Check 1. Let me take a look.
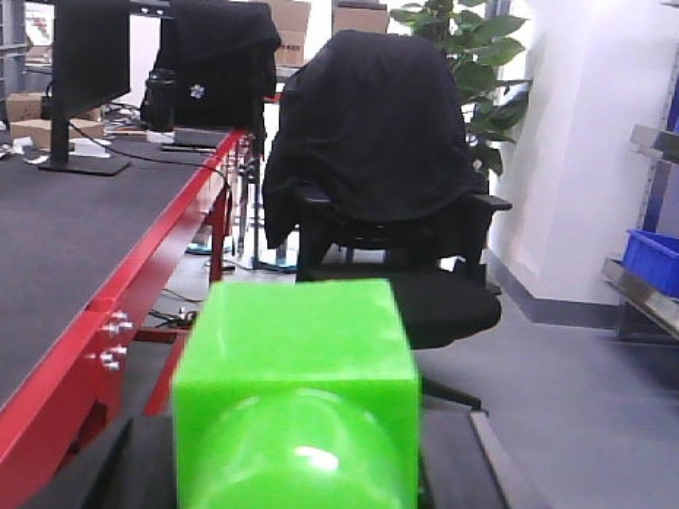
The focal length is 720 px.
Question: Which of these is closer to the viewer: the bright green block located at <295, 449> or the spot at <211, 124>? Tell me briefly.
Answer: Closer: the bright green block located at <295, 449>

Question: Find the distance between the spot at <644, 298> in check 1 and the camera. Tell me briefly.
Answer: Around 2.39 m.

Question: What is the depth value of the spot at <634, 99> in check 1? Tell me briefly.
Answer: Somewhere near 2.56 m.

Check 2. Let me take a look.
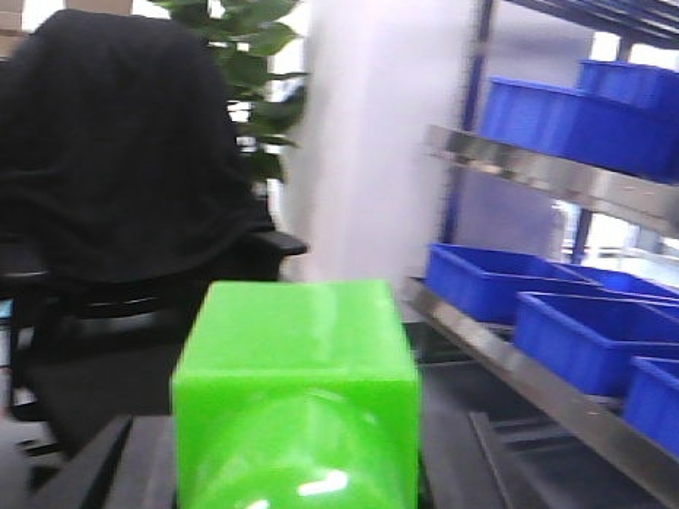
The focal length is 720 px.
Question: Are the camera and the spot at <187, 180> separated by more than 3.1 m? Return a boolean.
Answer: false

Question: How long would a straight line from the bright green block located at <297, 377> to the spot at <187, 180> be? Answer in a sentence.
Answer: It comes to 1.61 m.

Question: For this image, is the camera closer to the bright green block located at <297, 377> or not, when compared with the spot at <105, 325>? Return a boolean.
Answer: true

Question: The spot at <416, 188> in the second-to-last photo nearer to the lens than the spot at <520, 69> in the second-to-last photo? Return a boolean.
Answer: true

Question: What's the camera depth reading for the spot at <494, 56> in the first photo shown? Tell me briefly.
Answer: 2.95 m.

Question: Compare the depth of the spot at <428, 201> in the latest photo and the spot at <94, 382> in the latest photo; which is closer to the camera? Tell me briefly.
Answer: The spot at <94, 382> in the latest photo.

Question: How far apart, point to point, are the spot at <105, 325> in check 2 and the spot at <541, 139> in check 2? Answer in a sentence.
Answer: The distance is about 1.21 m.

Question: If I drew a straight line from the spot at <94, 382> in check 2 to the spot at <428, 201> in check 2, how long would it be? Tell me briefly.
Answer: approx 1.38 m

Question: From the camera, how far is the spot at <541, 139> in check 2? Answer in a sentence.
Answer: It's 1.95 m away.

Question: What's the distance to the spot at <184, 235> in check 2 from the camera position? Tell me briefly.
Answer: Somewhere near 1.64 m.

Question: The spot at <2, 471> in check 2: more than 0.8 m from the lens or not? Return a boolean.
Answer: true

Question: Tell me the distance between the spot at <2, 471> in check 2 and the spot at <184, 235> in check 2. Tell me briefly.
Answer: Roughly 0.83 m in a straight line.

